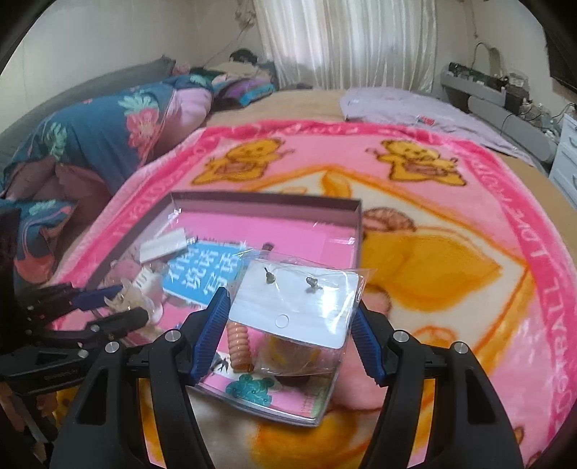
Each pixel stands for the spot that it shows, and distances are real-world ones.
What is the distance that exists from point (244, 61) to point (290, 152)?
2360 millimetres

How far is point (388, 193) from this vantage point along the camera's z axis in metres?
0.304

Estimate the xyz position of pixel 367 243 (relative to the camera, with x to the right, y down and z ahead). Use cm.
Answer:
(9.3, 0.8, 24.2)

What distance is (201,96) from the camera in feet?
2.702

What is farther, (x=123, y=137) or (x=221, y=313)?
(x=123, y=137)

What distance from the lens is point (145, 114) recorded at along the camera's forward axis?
0.436 m

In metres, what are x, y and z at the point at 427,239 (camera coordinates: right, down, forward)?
(0.172, 0.003, 0.229)

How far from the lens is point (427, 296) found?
179 mm

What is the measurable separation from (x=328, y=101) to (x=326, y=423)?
43.84 inches

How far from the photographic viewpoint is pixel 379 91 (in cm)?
109.3

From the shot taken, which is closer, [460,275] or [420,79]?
[460,275]

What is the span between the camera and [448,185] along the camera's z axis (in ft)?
0.991

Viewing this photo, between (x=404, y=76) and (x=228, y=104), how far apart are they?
2115 millimetres

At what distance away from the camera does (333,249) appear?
9.45 inches

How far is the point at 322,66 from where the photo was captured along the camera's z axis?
190.1 centimetres

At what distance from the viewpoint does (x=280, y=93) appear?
1.291 m

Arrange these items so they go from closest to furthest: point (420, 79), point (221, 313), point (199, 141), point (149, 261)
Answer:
1. point (221, 313)
2. point (149, 261)
3. point (199, 141)
4. point (420, 79)

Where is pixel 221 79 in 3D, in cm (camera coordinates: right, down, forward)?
(-52.4, -128.2, 141.5)

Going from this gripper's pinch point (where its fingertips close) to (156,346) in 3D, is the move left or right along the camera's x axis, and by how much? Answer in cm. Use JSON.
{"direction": "left", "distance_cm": 4.8}

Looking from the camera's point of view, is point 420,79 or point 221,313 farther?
point 420,79

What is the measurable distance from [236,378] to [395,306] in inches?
6.04

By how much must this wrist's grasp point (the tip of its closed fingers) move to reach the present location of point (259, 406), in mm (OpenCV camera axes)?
(-21, 91, 1)

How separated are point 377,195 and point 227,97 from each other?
1.090 meters

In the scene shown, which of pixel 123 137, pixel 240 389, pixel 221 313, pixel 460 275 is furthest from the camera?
pixel 123 137

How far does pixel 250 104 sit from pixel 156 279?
1179 millimetres

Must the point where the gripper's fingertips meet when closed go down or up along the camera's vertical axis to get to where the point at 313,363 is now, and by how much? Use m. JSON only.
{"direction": "down", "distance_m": 0.045}

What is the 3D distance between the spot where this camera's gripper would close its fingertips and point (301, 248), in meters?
0.121
